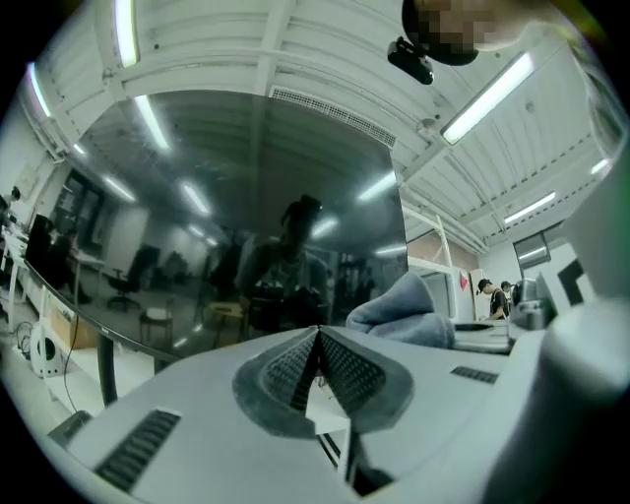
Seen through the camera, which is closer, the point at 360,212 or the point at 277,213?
the point at 277,213

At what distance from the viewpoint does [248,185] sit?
0.820 feet

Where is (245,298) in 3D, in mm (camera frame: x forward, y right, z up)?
(210, -106, -69)

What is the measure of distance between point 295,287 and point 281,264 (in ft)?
0.152

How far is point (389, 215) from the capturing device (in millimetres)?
361

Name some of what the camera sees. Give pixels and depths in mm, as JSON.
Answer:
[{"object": "TV screen", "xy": [225, 236], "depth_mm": 219}, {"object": "cloth", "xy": [406, 315], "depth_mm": 108}]

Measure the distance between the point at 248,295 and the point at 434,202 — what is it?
3.031 m

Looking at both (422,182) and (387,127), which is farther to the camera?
(422,182)

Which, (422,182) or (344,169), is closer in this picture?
(344,169)

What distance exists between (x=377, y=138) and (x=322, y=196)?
142.8 cm

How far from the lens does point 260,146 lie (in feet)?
0.913

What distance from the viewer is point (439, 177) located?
163.8 centimetres

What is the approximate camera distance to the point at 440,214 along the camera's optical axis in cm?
179.9

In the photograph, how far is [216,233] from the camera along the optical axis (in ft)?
0.702

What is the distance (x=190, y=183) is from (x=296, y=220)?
216mm

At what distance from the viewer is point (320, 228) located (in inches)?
11.10

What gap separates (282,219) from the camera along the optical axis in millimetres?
259

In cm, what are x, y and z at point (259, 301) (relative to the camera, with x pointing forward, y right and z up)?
(21.7, -8.6, -7.4)
